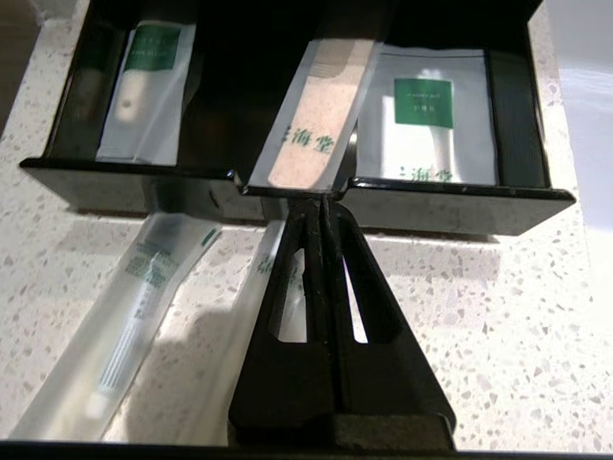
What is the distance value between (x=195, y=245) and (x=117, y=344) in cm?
5.5

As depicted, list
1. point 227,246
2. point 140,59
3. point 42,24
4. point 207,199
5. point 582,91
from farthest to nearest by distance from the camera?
point 582,91 > point 42,24 > point 140,59 > point 227,246 > point 207,199

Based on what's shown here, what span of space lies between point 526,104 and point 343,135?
85mm

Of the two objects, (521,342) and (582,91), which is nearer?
(521,342)

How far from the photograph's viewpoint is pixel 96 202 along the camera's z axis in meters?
0.188

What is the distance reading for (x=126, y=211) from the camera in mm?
194

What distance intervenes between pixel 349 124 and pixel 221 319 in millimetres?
118

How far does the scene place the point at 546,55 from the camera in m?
0.250

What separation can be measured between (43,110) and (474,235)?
0.794 feet

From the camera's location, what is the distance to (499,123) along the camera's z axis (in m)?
0.216

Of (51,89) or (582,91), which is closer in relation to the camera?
(51,89)

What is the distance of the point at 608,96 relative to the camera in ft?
1.339

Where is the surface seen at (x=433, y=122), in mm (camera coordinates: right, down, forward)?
(67, -57, 225)

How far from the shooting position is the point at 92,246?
0.199 meters

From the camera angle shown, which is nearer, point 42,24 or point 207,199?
point 207,199

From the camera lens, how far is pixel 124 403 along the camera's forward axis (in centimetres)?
17.5

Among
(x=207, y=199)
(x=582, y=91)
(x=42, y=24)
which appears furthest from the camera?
(x=582, y=91)

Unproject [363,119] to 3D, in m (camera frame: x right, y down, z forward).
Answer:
(0.030, -0.059, 0.225)

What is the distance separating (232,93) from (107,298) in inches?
4.97

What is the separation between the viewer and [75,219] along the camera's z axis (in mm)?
204

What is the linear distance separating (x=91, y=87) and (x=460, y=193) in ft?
0.577

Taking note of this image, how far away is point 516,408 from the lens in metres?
0.181

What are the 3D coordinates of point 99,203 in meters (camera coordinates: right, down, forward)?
(-0.097, -0.012, 0.188)
